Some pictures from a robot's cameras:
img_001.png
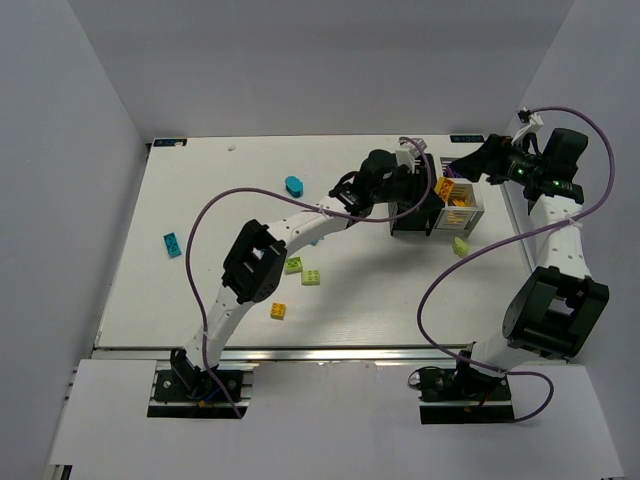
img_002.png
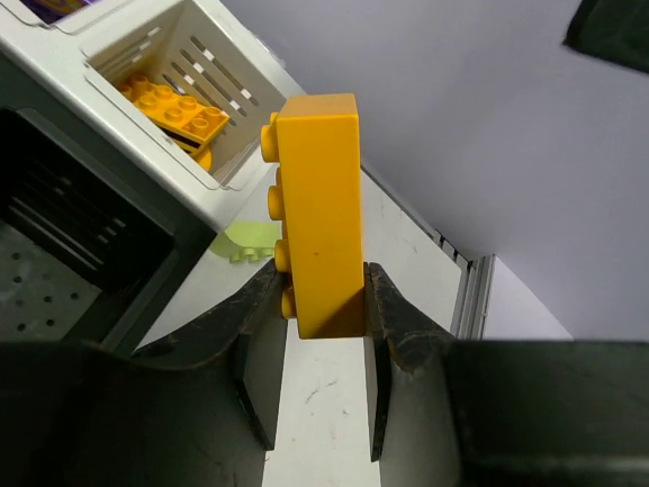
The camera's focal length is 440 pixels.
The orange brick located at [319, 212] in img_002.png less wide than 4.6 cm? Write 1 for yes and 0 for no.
1

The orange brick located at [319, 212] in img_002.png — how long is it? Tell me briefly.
6.7 cm, roughly.

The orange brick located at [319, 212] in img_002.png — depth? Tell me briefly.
It's about 11.0 cm away.

